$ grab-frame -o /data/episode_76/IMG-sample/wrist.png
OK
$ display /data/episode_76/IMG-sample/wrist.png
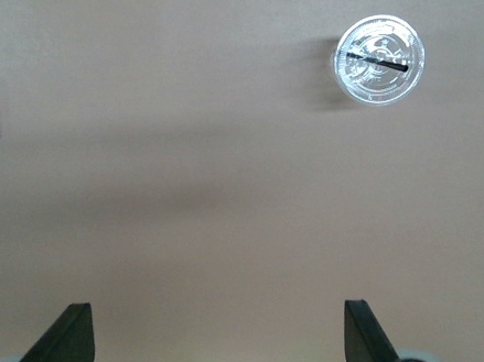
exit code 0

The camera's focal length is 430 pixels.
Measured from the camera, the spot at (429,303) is 69.1 cm away.
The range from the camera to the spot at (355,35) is 45.2 cm.
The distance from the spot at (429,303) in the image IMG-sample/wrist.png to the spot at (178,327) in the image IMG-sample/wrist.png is 40.9 cm.
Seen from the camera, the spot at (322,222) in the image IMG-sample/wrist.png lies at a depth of 65.9 cm.
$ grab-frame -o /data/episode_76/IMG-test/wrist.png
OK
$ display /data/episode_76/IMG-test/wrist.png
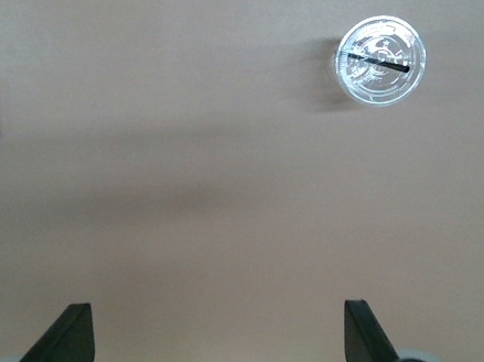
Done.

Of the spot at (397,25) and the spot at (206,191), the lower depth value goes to the spot at (397,25).
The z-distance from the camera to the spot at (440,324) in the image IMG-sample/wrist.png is 70.1 cm.
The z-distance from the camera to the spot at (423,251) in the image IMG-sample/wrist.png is 66.7 cm.
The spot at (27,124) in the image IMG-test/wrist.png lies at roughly 63.1 cm from the camera.
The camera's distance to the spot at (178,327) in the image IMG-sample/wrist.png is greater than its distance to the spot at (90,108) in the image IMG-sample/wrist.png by 9.6 cm.
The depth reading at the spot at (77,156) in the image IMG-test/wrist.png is 64.2 cm.
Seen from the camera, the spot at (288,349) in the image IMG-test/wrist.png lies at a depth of 72.1 cm.
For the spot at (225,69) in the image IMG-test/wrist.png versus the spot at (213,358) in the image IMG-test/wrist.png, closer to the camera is the spot at (225,69) in the image IMG-test/wrist.png.
